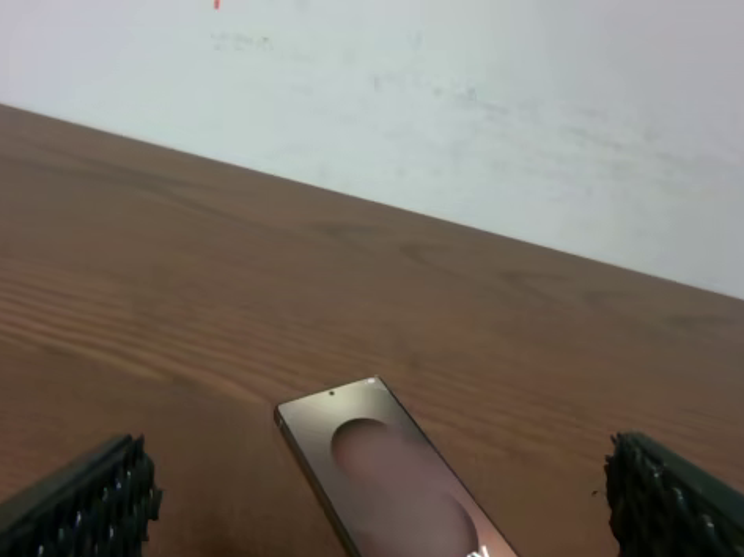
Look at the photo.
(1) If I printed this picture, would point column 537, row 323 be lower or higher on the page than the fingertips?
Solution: higher
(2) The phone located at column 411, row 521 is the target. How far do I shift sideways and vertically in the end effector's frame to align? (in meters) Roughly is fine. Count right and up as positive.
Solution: +0.02, -0.15
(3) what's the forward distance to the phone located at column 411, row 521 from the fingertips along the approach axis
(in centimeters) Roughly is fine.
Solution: 11
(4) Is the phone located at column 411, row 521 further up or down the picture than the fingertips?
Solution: down
